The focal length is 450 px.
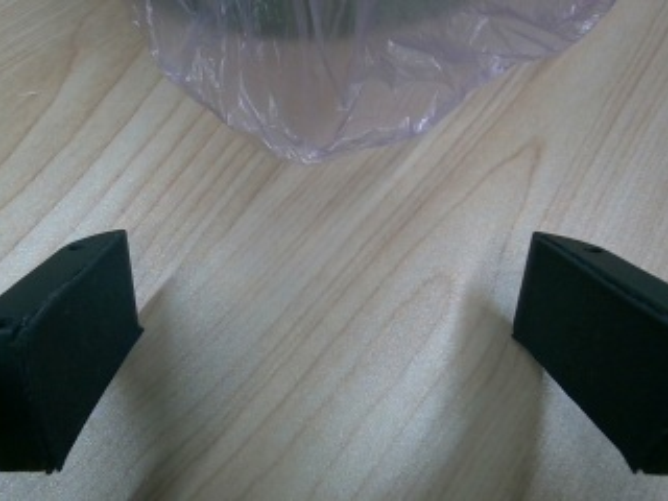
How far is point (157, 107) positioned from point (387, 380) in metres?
0.094

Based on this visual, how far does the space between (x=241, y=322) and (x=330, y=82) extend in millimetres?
70

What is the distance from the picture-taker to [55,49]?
0.129m

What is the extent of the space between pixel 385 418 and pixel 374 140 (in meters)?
0.070

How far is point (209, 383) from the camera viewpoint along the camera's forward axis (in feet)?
0.303

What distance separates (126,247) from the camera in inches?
3.37

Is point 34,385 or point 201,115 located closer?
point 34,385

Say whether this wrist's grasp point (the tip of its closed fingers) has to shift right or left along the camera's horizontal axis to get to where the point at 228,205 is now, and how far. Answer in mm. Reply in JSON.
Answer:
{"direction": "left", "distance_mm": 25}

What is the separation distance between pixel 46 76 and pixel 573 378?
5.89 inches

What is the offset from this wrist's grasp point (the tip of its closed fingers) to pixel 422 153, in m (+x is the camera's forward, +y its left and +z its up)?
(0.009, -0.025, 0.033)

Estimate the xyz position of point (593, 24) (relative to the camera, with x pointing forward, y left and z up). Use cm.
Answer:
(15.0, -8.1, 7.1)

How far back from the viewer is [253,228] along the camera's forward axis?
0.109m

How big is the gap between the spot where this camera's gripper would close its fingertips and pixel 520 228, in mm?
49

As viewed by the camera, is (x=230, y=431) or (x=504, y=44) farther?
(x=504, y=44)

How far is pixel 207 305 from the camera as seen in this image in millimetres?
99

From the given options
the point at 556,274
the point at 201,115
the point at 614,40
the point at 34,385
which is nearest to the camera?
the point at 34,385

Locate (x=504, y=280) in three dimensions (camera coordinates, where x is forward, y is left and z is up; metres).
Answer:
(0.109, -0.039, -0.007)

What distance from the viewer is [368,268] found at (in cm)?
10.7

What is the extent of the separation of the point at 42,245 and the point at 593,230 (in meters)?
0.134

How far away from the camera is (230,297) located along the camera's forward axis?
101mm

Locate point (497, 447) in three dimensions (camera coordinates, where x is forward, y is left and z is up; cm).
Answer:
(9.3, -3.2, -3.9)

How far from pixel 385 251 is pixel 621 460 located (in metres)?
0.062

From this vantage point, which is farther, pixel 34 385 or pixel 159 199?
pixel 159 199

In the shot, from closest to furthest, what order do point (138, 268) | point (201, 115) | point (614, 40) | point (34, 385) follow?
point (34, 385), point (138, 268), point (201, 115), point (614, 40)

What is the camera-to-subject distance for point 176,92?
0.125 m

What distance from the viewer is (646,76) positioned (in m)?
0.142

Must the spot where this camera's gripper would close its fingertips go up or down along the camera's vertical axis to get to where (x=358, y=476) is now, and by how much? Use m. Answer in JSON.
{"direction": "down", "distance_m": 0.036}
